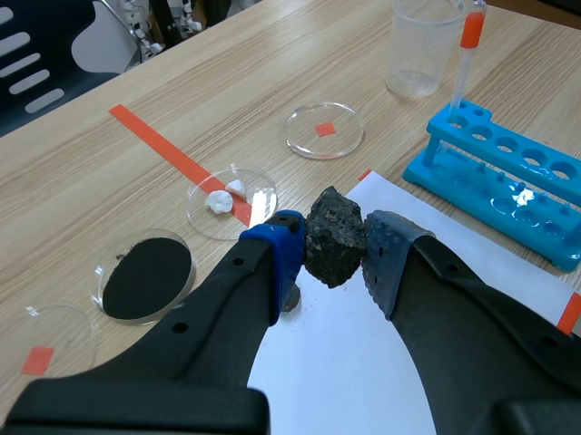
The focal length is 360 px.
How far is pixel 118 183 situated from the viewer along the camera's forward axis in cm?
38.4

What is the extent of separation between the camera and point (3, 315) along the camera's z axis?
0.990 feet

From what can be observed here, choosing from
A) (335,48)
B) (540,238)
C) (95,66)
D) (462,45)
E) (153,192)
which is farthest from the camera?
(95,66)

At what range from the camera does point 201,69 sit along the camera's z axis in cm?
50.1

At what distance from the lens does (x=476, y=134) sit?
11.88 inches

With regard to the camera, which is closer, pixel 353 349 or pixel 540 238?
pixel 353 349

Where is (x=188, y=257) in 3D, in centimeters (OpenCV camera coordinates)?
(-9.4, 3.0, 31.9)

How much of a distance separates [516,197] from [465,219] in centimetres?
4.9

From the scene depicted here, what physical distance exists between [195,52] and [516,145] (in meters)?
0.450

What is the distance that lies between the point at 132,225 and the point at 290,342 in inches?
7.65

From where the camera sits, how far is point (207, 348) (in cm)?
7.4

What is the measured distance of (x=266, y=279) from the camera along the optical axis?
11.3 centimetres

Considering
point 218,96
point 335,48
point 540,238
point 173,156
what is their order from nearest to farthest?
point 540,238 → point 173,156 → point 218,96 → point 335,48

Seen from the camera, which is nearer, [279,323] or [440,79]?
[279,323]

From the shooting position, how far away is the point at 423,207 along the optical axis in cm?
34.0

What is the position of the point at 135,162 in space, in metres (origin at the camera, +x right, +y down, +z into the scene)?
(-0.178, -0.069, 0.401)

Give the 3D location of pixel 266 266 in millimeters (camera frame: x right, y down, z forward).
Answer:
(-9, 13, 112)

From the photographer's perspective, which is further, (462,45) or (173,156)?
(173,156)

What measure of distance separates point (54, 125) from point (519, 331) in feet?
1.751

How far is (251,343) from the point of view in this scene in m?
0.106

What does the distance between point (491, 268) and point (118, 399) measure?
0.315m

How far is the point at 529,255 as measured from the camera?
0.307m

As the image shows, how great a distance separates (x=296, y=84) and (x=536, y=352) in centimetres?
45.4
